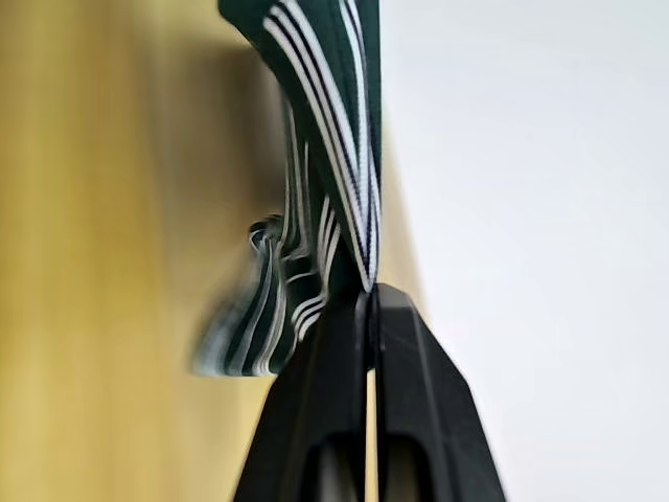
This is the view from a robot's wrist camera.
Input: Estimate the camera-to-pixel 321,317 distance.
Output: around 72 mm
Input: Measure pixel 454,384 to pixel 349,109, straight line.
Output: around 67 mm
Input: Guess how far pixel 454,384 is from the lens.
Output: around 62 mm
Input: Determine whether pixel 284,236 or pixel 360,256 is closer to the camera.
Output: pixel 360,256
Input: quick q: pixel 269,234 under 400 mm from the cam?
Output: yep
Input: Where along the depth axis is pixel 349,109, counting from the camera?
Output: around 78 mm
